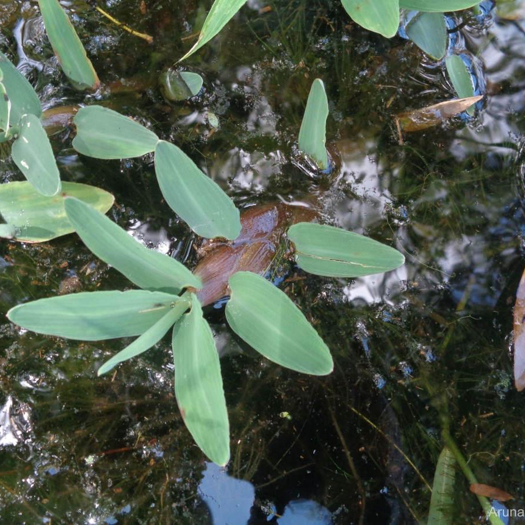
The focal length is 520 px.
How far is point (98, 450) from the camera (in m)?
0.24
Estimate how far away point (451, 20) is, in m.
0.27
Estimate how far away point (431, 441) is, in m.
0.25
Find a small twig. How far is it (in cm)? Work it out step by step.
Location: (124, 25)
Opposite edges: (94, 7), (151, 41)
Span in pixels = sqrt((151 - 94)^2 + (41 - 7)^2) = 66 px
Real span ≈ 3.3 cm
Distance from the camera = focal length * real span / span in pixels = 520 * 3.3 / 66 = 26.0 cm
